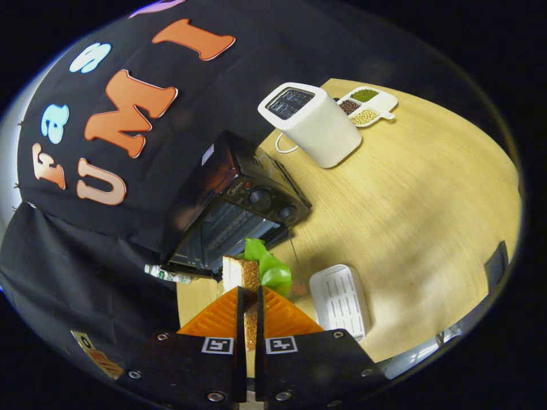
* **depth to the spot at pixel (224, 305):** 10.6 centimetres
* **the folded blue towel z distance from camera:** Folded blue towel not visible
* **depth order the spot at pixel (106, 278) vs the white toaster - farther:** The spot at pixel (106, 278)
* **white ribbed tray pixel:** (341, 299)
